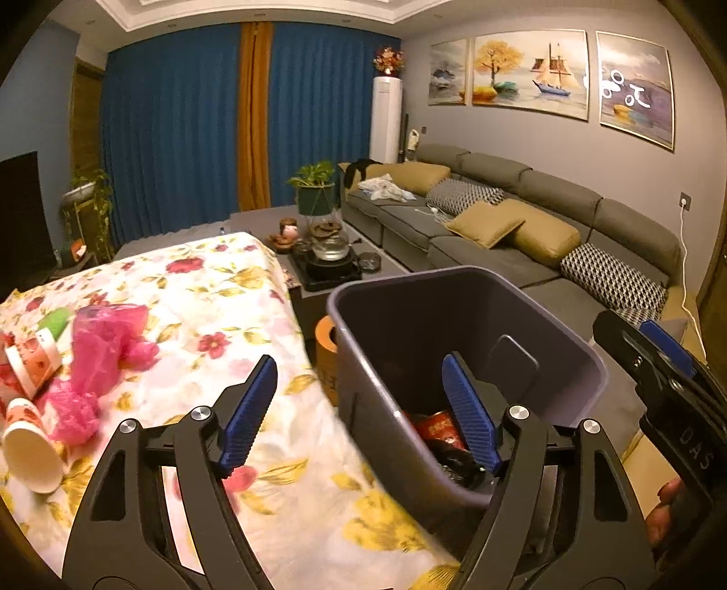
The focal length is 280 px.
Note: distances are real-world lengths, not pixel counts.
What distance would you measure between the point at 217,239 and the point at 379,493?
21.46 inches

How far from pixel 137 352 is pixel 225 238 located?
0.35 m

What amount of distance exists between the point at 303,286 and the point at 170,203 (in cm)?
257.2

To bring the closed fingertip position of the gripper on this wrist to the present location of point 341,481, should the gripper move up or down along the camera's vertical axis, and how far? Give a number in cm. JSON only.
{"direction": "down", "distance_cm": 9.6}

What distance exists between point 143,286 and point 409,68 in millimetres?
3686

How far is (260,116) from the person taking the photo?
2475 millimetres

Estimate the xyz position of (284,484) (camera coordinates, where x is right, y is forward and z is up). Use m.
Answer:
(-0.052, 0.150, -0.135)

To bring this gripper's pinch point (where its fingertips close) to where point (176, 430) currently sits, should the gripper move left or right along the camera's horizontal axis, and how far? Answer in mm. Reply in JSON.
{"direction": "left", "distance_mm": 52}

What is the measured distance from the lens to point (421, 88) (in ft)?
8.40

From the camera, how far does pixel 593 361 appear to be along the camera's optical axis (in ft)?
0.67

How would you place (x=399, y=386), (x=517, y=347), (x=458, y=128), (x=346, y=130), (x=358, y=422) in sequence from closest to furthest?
(x=358, y=422), (x=517, y=347), (x=399, y=386), (x=458, y=128), (x=346, y=130)

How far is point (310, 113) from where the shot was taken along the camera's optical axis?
105.58 inches

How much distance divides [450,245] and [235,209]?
96.94 inches

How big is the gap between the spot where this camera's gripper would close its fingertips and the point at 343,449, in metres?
0.10

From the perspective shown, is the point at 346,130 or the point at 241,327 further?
the point at 346,130

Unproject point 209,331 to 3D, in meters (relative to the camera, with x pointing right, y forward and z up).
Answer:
(-0.172, 0.282, -0.048)

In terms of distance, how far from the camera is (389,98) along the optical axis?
8.642 feet

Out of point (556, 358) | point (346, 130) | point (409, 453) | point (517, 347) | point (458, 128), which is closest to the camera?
point (409, 453)

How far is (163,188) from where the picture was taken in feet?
7.64

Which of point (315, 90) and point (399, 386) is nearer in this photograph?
point (399, 386)

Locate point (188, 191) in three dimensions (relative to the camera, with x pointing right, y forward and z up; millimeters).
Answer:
(-1902, 2500, 1082)

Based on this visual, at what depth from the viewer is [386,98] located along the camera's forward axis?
264.0 centimetres

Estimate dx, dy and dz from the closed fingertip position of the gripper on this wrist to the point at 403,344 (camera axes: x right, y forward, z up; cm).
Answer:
(5.2, 19.6, -3.2)

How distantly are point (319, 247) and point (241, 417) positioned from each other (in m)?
0.94

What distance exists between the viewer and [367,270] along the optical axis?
1123 mm

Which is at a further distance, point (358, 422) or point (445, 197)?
point (445, 197)

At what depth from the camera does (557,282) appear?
1.18 metres
